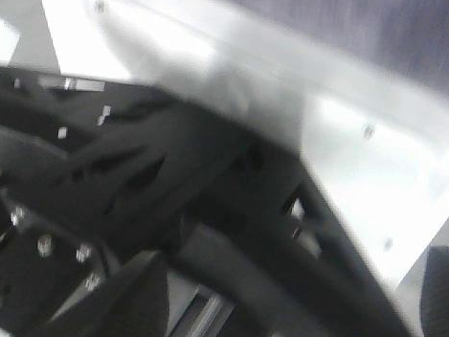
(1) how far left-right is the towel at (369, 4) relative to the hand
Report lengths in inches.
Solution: The side-to-side move that centers the gripper on the towel at (369, 4) is 1 in right.
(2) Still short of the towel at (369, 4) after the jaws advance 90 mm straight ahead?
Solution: No.
